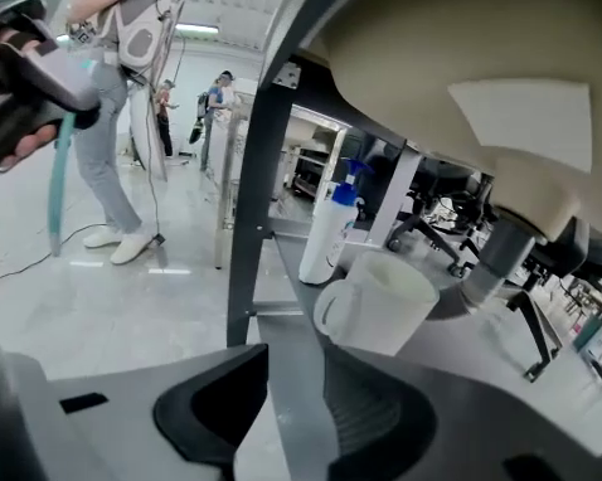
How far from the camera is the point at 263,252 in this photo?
112.2 centimetres

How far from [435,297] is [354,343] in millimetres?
80

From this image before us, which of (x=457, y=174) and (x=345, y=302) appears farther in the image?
(x=457, y=174)

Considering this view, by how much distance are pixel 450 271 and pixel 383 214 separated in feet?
2.344

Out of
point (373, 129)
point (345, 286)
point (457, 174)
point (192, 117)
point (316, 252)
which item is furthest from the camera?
point (192, 117)

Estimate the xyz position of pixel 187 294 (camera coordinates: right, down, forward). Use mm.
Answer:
(-467, 214, 683)

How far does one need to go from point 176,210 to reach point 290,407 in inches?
59.36

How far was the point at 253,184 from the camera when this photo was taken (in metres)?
0.338

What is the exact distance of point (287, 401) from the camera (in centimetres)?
30.5

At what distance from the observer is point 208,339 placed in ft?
1.787

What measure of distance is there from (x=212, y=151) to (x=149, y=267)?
1.165 metres

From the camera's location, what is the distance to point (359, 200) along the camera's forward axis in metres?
1.162

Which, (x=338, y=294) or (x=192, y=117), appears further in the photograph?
(x=192, y=117)

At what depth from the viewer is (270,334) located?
1.479 feet

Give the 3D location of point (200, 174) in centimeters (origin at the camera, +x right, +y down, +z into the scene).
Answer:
(-149.2, -101.7, 259.2)

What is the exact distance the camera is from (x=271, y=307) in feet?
1.689

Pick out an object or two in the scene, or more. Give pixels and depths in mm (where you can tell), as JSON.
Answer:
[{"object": "sink", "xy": [490, 38]}, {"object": "white mug", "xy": [379, 300], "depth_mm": 136}]

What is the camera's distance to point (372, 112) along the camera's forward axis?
0.222m
